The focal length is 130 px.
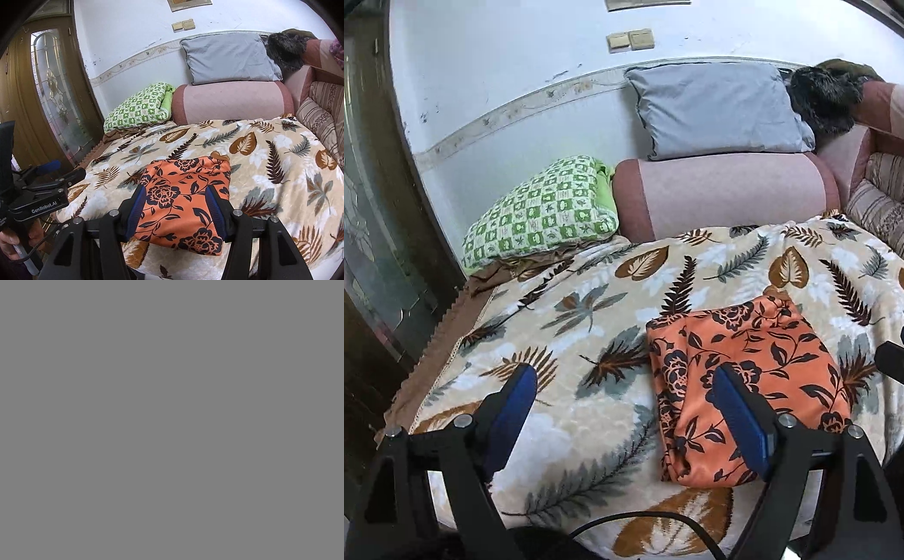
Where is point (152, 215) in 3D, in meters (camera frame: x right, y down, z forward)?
(-0.047, 0.137, 0.259)

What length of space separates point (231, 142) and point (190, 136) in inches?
7.96

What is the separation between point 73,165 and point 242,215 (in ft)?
4.213

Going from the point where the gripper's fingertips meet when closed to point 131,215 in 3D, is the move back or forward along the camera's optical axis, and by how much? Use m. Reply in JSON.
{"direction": "back", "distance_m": 0.051}

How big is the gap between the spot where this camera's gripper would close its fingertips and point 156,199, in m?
0.182

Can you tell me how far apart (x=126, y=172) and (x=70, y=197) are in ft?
1.012

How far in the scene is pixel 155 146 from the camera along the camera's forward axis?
625mm

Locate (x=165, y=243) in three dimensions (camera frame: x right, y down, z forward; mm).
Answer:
(-18, 176, 211)

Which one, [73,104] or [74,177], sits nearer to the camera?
[74,177]

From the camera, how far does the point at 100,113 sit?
3.981 feet

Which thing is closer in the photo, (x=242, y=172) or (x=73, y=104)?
(x=242, y=172)

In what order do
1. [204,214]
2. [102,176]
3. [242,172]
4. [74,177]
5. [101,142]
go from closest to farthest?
[74,177]
[204,214]
[242,172]
[102,176]
[101,142]

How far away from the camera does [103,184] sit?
45.1cm

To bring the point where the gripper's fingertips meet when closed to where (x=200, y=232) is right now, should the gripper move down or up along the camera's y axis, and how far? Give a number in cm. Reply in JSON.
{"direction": "down", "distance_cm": 11.6}

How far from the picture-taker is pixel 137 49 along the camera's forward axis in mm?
846

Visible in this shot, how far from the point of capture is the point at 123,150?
2.225ft

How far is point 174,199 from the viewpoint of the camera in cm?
28.6

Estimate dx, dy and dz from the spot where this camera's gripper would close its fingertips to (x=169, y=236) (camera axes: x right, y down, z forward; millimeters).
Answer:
(-10, 125, 88)

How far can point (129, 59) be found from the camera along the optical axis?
915 millimetres

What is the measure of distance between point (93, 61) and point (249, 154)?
1.584 meters

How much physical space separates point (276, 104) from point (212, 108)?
0.398 meters

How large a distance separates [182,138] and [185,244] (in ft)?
1.610

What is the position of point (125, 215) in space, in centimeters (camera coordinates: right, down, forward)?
(-3.2, 4.2, 7.6)

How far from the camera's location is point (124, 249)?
0.813 feet

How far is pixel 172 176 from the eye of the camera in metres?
0.356

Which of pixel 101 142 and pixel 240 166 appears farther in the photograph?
pixel 101 142

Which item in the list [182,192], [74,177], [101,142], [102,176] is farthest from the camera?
[101,142]
